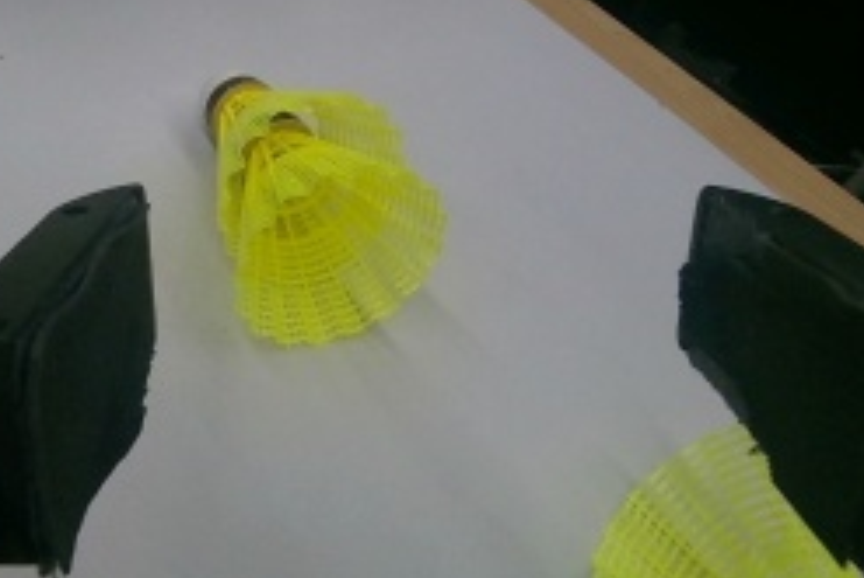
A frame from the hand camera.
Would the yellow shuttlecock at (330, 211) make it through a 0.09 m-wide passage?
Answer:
yes
